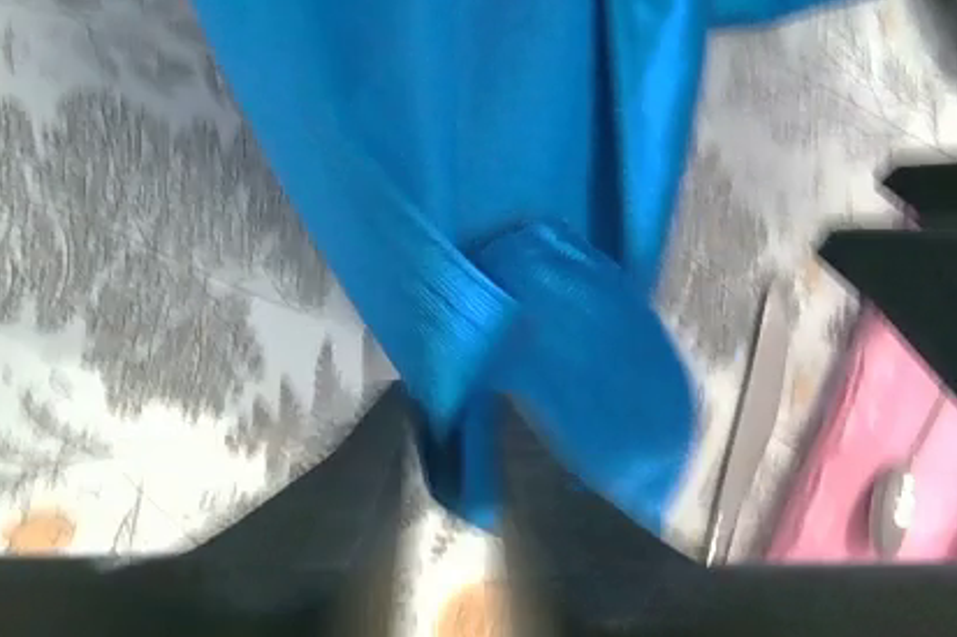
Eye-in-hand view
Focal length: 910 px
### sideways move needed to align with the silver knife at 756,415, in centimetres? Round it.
right: 14

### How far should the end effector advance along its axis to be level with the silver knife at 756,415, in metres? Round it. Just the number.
0.15

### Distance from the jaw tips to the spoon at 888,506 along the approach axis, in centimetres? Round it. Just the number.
13

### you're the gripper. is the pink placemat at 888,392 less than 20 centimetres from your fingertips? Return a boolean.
False

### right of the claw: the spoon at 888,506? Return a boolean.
True

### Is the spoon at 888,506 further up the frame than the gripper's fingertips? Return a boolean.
False

